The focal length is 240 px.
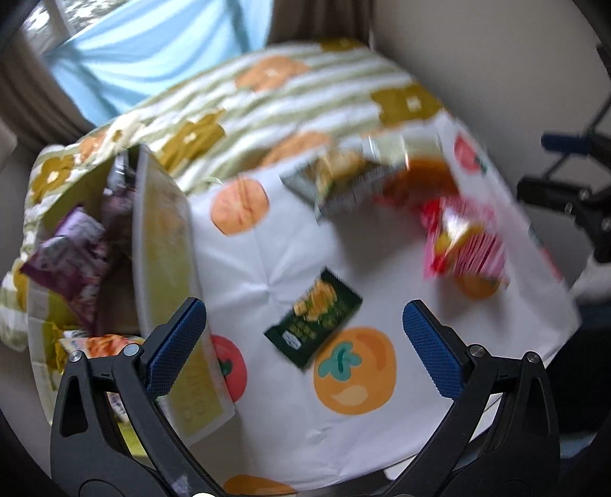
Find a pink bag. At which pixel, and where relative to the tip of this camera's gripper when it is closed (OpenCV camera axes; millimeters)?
(466, 240), offset (159, -31, 62)

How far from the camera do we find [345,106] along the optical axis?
663 millimetres

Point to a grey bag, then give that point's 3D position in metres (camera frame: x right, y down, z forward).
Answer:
(343, 183), at (0.038, -0.054, 0.230)

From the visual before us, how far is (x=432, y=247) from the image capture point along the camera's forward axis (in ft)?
0.75

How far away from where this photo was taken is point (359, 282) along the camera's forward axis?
24.8 centimetres

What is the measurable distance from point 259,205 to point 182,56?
1.28m

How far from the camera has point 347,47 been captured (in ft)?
2.81

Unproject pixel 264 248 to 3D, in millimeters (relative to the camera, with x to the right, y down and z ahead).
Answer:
(-50, 14, 285)

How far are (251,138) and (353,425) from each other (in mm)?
707

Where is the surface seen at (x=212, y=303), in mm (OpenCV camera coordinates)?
(-110, 78, 255)

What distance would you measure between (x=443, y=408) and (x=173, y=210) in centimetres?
38.7

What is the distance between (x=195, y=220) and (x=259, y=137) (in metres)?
0.44

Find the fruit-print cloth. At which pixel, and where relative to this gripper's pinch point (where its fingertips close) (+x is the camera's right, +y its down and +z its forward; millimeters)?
[263,267], offset (-50, 2, 144)

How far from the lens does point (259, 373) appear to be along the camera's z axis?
0.22m

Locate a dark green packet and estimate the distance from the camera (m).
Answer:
[314,319], 0.239 m

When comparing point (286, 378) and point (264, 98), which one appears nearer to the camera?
point (286, 378)

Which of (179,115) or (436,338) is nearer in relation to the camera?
(436,338)

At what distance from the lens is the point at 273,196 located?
30.5 cm

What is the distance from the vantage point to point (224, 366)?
0.22m

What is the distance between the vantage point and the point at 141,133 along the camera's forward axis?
758 mm

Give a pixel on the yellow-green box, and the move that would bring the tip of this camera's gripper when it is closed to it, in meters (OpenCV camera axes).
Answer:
(164, 245), offset (-0.145, -0.026, 0.081)
